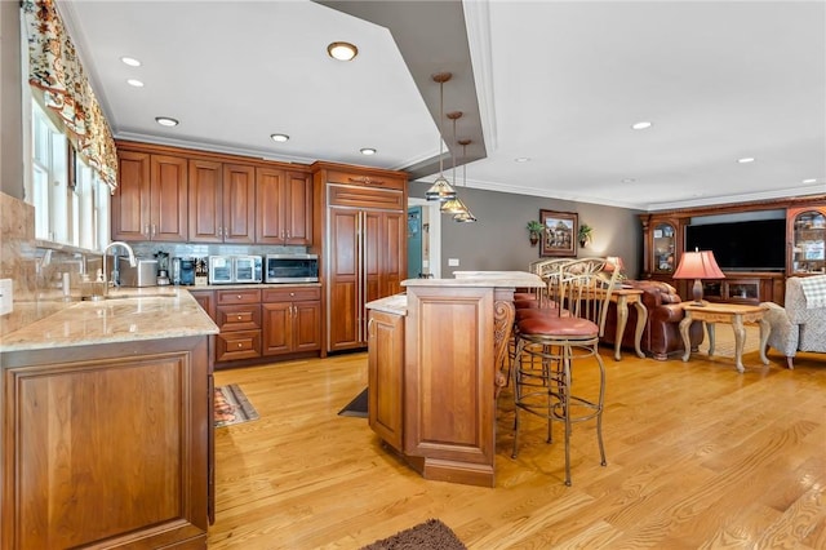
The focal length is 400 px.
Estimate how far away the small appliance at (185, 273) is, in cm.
421.1
